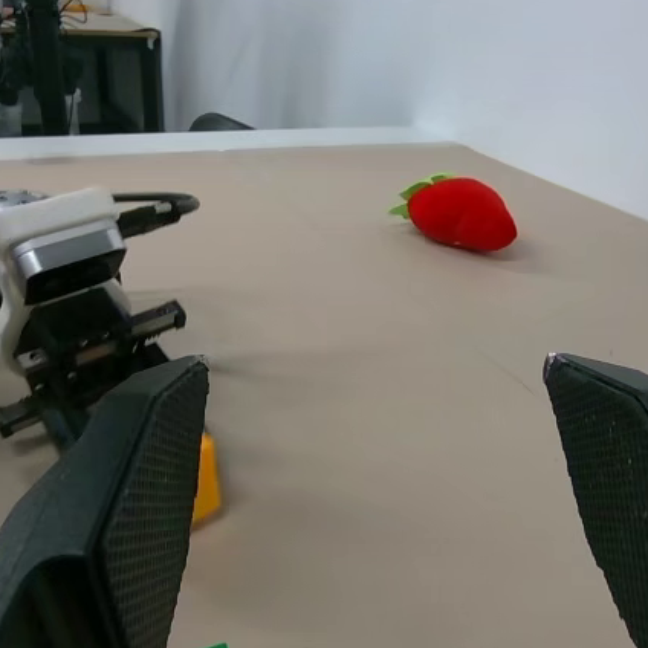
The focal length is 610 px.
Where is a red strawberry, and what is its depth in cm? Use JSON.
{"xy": [457, 211], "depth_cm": 51.4}
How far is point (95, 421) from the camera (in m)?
0.07
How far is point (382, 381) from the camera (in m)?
0.35
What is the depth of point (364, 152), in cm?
83.8
